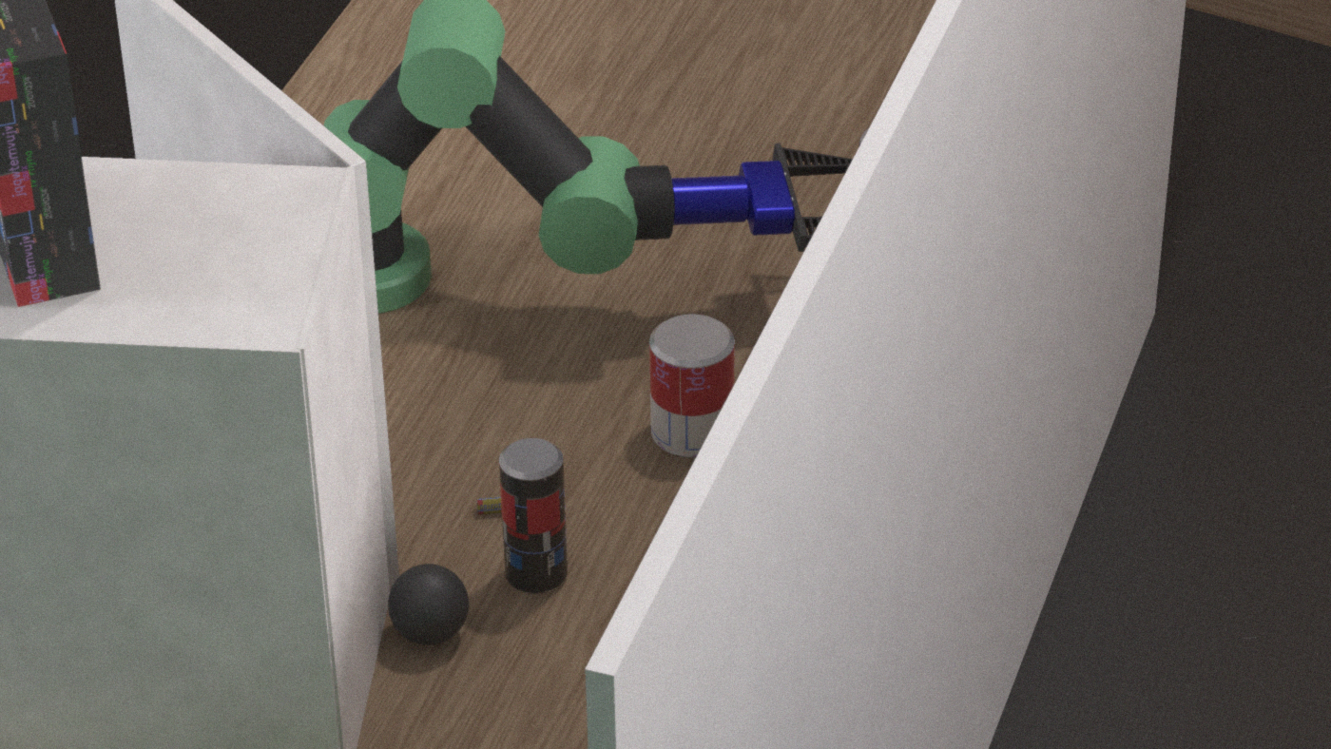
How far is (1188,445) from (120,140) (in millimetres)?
1568

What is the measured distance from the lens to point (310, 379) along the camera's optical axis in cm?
244.8

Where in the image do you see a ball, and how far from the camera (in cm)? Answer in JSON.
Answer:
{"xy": [428, 604], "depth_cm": 277.9}

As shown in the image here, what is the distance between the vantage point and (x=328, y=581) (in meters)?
2.56

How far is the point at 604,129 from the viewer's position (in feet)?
11.18

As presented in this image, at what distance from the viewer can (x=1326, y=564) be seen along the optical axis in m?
4.03

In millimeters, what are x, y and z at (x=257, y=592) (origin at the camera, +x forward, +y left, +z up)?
(2564, 308, -165)

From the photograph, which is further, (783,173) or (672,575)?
(783,173)

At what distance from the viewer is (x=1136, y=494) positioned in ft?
13.56

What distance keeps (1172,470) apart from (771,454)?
1.74 m

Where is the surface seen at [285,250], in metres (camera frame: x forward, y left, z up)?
(2.510, 0.280, 0.092)

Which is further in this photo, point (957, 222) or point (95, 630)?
point (957, 222)

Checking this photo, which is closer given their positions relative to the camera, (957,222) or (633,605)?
(633,605)

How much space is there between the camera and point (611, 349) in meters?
3.13

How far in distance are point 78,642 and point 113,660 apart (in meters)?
0.03

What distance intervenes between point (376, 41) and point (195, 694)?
1.08m

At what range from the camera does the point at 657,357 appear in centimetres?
295.1

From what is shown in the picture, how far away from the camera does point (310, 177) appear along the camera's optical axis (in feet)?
8.47
